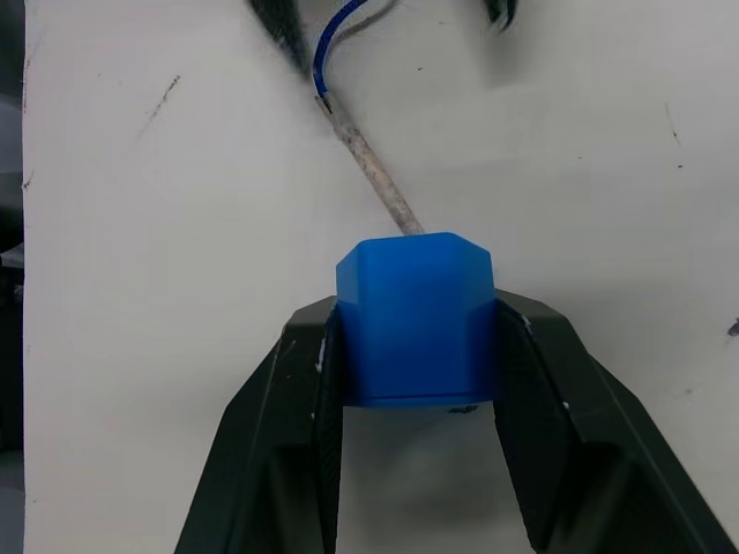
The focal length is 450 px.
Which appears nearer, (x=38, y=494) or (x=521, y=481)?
(x=521, y=481)

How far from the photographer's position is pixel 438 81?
12.1 centimetres

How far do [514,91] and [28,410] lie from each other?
14.5cm

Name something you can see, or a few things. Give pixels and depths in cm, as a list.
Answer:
- blue block (416,317): 7.7 cm

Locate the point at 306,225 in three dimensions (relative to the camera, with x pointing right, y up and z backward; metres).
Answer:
(-0.016, 0.012, -0.113)

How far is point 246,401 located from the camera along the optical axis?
65mm

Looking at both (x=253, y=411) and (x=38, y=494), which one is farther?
(x=38, y=494)

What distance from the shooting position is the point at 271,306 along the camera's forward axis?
10.9cm

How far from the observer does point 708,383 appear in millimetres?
94

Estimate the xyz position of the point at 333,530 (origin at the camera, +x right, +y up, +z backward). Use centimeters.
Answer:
(-0.6, -4.1, -7.2)

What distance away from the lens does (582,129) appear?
113mm

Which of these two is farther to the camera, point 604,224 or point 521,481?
point 604,224

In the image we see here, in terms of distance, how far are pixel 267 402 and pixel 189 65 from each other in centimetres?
11.2

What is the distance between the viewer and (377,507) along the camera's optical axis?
0.292ft

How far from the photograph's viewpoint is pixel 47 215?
4.84 inches

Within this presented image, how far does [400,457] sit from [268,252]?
0.187ft

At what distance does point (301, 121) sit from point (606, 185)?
0.259ft

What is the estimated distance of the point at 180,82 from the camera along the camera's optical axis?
13.1 cm
